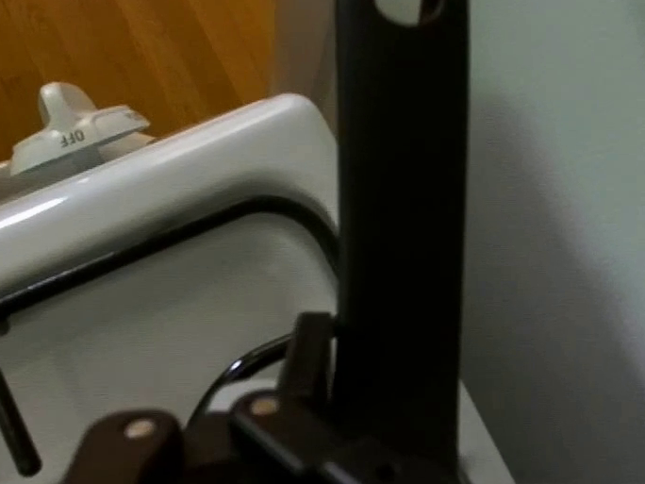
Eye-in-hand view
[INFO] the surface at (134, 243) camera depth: 25cm
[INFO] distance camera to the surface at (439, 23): 15cm
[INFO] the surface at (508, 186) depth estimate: 33cm
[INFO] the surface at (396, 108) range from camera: 15cm
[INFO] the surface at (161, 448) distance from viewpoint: 10cm
